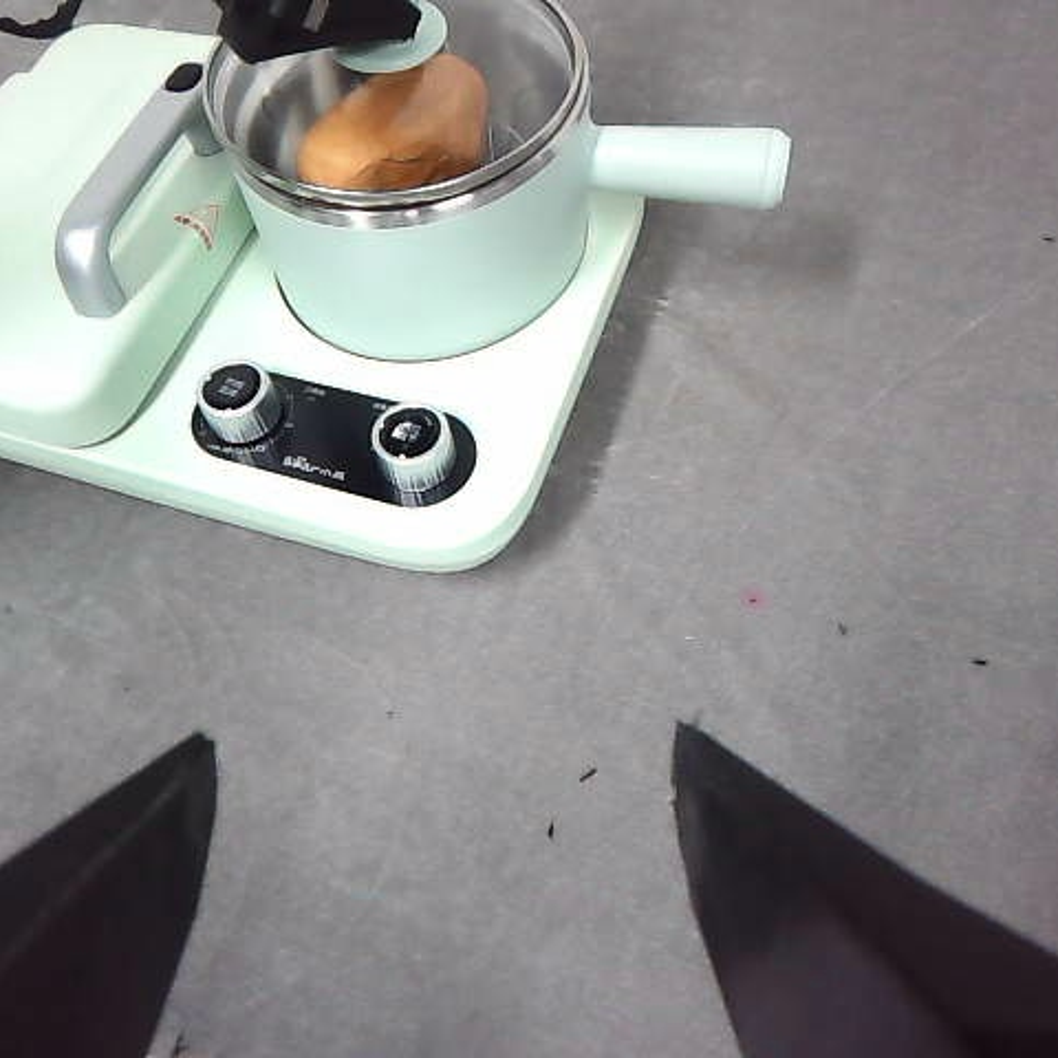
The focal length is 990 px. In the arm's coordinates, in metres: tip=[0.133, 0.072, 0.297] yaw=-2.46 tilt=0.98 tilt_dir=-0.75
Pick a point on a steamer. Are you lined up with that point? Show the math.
Steamer: pixel (422, 252)
Where the gripper would land if lowered straight down: (595, 1051)
Offset right in the image: about -0.038 m
Offset up in the image: about 0.267 m
Image right, in the arm's axes = (cos(yaw), sin(yaw)) = (cos(-2.46), sin(-2.46)) = (-0.777, -0.630)
Image up, in the arm's axes = (-sin(yaw), cos(yaw)) = (0.630, -0.777)
Move = offset right * image right + offset up * image up = -0.038 * (-0.777, -0.630) + 0.267 * (0.630, -0.777) = (0.198, -0.184) m
New position = tip + move = (0.133, 0.072) + (0.198, -0.184) = (0.331, -0.112) m
Length of the move = sqrt(0.198^2 + (-0.184)^2) = 0.270 m
Lined up (within 0.02 m)? 0.270 >= 0.02, so no
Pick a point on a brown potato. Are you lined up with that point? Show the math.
Brown potato: pixel (402, 131)
Where the gripper would land if lowered straight down: (595, 1051)
Offset right in the image: about -0.044 m
Offset up in the image: about 0.323 m
Image right, in the arm's axes = (cos(yaw), sin(yaw)) = (cos(-2.46), sin(-2.46)) = (-0.777, -0.630)
Image up, in the arm's axes = (-sin(yaw), cos(yaw)) = (0.630, -0.777)
Move = offset right * image right + offset up * image up = -0.044 * (-0.777, -0.630) + 0.323 * (0.630, -0.777) = (0.238, -0.223) m
New position = tip + move = (0.133, 0.072) + (0.238, -0.223) = (0.371, -0.151) m
Length of the move = sqrt(0.238^2 + (-0.223)^2) = 0.326 m
Lined up (within 0.02 m)? 0.326 >= 0.02, so no
